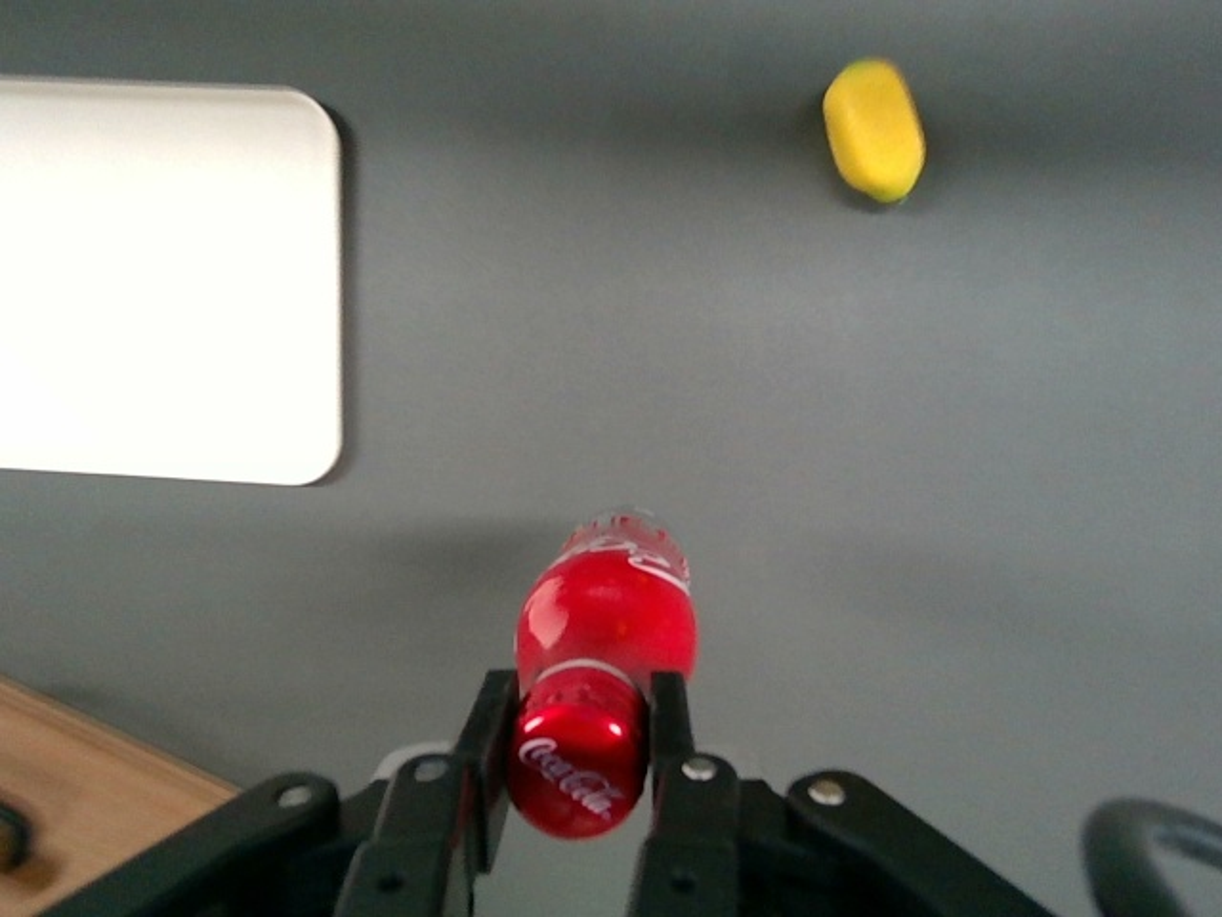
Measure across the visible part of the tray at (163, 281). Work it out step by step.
Physical size ≈ 27.0 cm
Edges: (171, 85), (171, 478)
Size in the image = 478 - 85 = 393 px
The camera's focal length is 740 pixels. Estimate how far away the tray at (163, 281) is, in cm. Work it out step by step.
Depth = focal length · physical size / size in the image = 740 · 27.0 / 393 = 50.8 cm
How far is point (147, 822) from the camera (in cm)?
51.2
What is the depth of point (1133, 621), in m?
0.52
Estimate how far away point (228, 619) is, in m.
0.54
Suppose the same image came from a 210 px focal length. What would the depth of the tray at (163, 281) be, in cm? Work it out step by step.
Depth = focal length · physical size / size in the image = 210 · 27.0 / 393 = 14.4 cm
